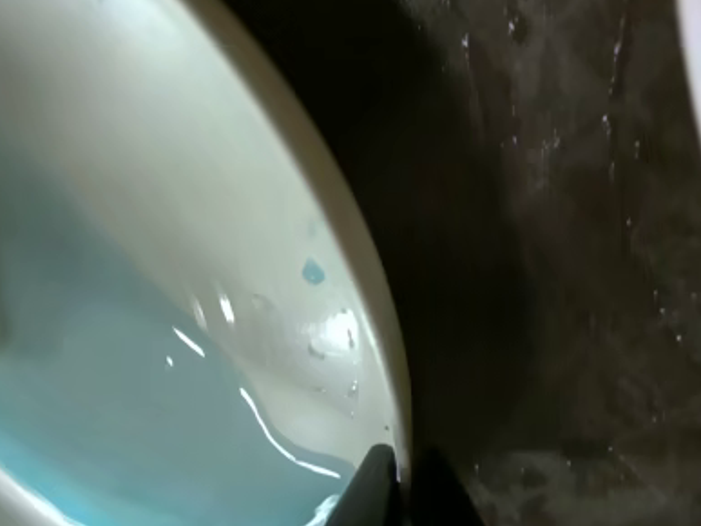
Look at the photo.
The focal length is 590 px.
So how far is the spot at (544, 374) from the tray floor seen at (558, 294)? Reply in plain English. Best guess: 0.6 inches.
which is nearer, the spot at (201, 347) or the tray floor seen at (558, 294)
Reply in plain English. Going with the tray floor seen at (558, 294).
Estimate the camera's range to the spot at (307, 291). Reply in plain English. I'd say 3.8 inches.
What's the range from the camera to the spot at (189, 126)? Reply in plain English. That's 3.7 inches.
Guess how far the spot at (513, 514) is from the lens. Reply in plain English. That's 4.1 inches.
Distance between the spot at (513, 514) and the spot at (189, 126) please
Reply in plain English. 3.4 inches or so.
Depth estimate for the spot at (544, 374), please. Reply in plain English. Maybe 3.5 inches.
